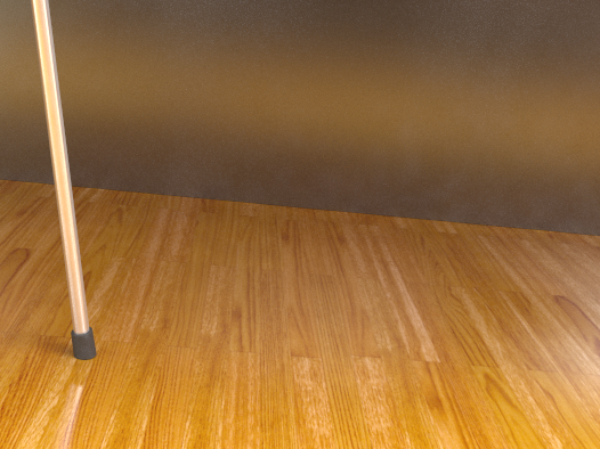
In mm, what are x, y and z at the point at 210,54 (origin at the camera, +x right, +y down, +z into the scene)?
(-117, -224, 1319)

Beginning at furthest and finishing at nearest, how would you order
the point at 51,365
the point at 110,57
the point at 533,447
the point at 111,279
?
the point at 110,57, the point at 111,279, the point at 51,365, the point at 533,447

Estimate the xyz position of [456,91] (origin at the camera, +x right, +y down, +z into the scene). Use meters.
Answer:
(0.21, -0.18, 1.34)

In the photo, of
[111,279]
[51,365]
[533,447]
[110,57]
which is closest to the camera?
[533,447]

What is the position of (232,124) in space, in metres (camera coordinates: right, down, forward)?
(-0.09, -0.13, 1.34)

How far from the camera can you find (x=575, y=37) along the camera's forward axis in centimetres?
133

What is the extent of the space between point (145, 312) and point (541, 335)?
38 cm

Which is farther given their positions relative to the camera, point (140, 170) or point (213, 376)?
point (140, 170)

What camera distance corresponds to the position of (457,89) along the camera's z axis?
52.8 inches

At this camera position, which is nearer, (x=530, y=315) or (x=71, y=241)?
(x=71, y=241)

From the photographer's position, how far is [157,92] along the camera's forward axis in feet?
4.36

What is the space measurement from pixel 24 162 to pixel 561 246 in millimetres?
716

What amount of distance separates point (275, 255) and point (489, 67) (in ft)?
1.38

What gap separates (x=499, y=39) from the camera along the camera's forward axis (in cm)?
133

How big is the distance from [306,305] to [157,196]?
43cm

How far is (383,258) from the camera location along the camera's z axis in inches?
46.4

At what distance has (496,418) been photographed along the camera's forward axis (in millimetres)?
781

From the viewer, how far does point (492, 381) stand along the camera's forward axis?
85 centimetres

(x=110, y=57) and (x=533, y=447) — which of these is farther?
(x=110, y=57)

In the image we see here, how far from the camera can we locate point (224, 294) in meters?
0.99

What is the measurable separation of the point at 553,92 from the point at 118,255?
0.63 metres

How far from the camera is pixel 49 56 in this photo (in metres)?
0.73

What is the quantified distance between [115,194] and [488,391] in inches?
26.3
